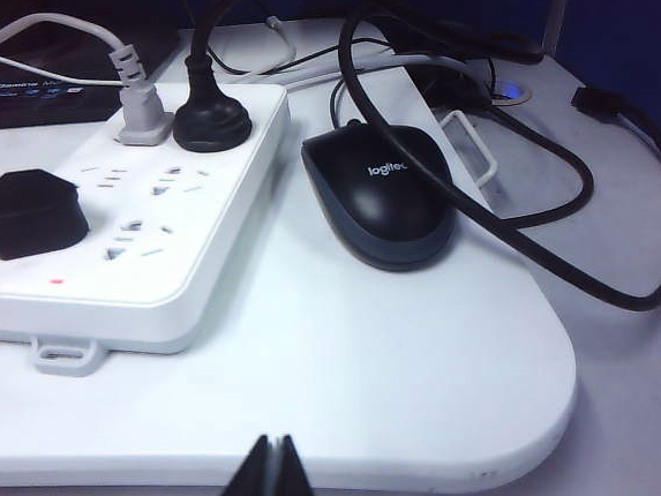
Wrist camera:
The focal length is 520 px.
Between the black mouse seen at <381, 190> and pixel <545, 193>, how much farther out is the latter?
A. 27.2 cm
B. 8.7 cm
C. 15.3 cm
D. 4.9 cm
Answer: C. 15.3 cm
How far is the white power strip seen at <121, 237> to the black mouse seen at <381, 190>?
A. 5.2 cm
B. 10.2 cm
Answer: B. 10.2 cm
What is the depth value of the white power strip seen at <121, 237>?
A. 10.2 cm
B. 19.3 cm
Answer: B. 19.3 cm
